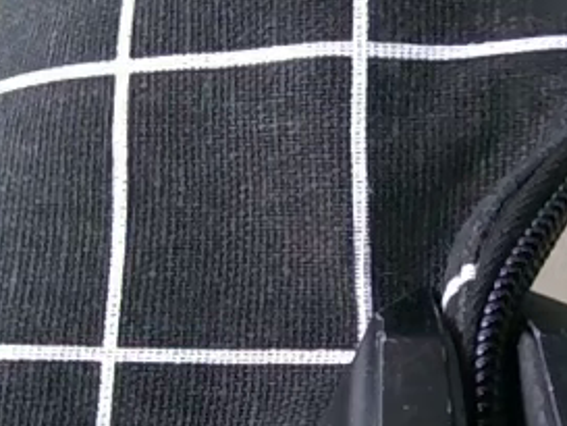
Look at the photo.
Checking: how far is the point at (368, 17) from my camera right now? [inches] 4.5 in.
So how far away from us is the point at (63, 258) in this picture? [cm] 12.5 cm.
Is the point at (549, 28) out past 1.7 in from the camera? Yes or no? Yes.
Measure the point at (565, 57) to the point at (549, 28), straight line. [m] 0.005 m.
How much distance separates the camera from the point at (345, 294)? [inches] 4.2 in.
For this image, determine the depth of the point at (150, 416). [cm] 11.4 cm.
